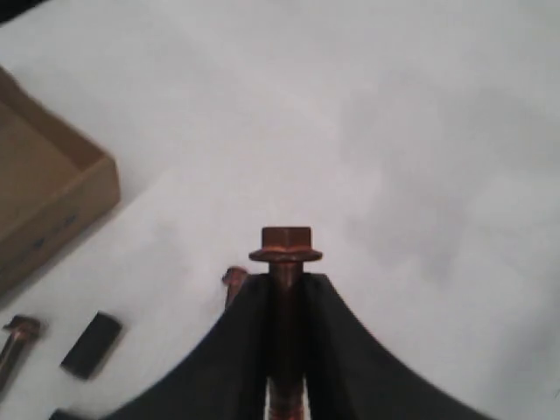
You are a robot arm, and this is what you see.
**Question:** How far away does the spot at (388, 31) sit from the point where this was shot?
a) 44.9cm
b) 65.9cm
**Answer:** a

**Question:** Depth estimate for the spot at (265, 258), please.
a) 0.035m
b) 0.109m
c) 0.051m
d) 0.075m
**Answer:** b

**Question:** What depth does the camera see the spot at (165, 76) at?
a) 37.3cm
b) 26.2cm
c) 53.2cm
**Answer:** a

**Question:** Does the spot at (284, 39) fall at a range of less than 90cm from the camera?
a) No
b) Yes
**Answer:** b

